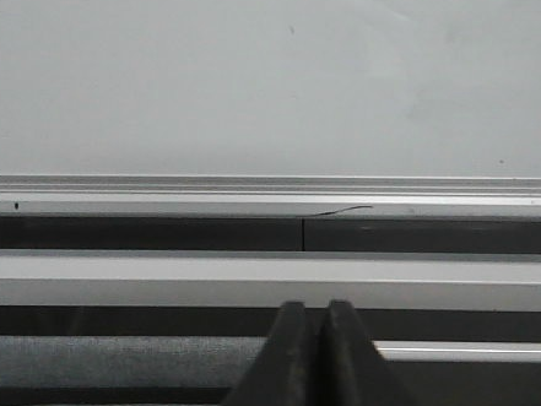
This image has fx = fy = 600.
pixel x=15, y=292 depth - 29.5 cm.
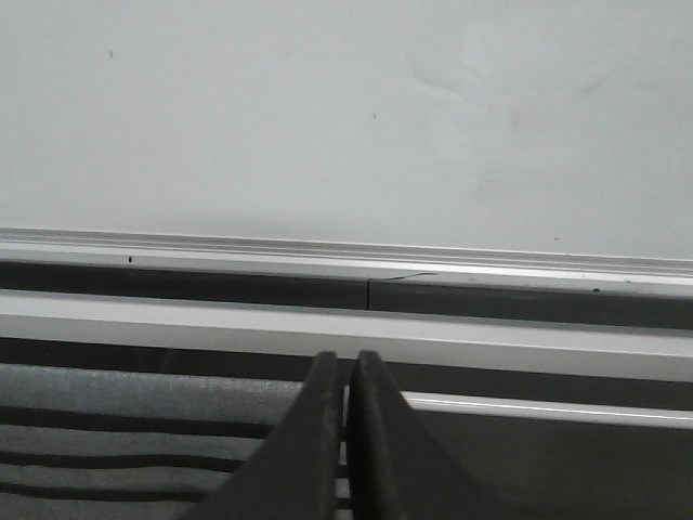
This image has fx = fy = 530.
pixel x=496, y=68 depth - 19.9 cm.
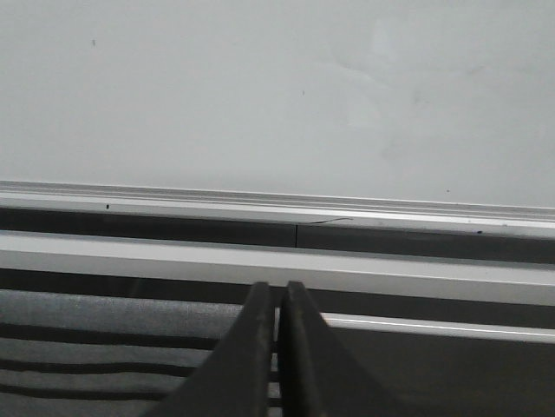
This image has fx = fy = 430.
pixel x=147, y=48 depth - 20.8 cm.
